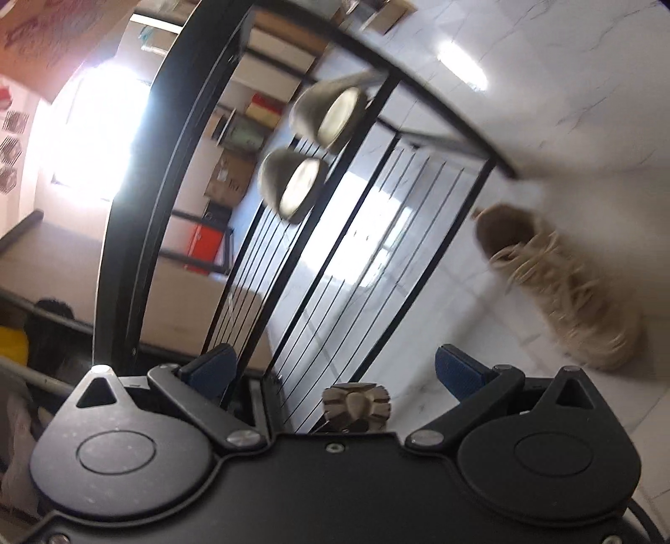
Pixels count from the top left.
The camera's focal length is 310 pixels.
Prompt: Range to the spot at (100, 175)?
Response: ~199 cm

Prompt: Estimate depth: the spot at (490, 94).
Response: ~48 cm

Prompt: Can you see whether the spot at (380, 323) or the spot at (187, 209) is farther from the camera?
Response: the spot at (187, 209)

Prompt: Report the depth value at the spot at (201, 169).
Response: ~269 cm

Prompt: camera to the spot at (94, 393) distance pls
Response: ~7 cm

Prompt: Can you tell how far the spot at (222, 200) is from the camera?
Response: ~275 cm

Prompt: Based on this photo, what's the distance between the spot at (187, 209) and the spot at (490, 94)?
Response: ~289 cm

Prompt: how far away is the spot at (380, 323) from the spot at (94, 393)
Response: ~55 cm

